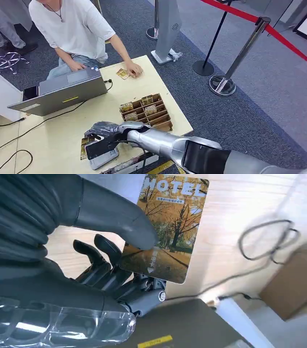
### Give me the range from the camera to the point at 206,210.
I'd estimate 313 mm.

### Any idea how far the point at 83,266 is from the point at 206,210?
That's roughly 277 mm.

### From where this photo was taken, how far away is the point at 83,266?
Somewhere near 328 mm.

